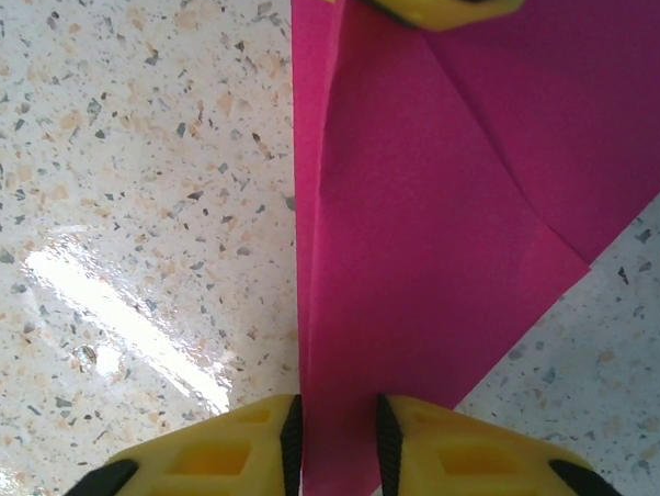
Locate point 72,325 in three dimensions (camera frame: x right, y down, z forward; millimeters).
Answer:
(-62, 19, 103)

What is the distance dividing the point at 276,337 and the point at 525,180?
0.220 ft

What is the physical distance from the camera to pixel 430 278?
3.76 inches

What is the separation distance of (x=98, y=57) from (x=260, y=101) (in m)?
0.04

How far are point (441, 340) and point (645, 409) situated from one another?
0.173 ft

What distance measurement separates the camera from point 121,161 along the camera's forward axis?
100mm

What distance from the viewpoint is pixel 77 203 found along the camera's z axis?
101 millimetres

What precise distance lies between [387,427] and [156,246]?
0.07 metres

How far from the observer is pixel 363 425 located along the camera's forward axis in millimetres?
100

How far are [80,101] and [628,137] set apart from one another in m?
0.12

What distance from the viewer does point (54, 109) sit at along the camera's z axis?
0.328 ft

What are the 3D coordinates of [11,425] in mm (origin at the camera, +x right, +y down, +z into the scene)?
(-79, 44, 105)

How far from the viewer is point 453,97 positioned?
0.09 m

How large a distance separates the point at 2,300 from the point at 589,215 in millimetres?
139

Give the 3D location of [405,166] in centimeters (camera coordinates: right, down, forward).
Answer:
(1.6, -1.8, 9.3)

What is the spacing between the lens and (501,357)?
0.10 metres

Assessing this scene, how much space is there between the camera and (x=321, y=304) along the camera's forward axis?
0.10 meters

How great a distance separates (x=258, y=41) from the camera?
0.10m
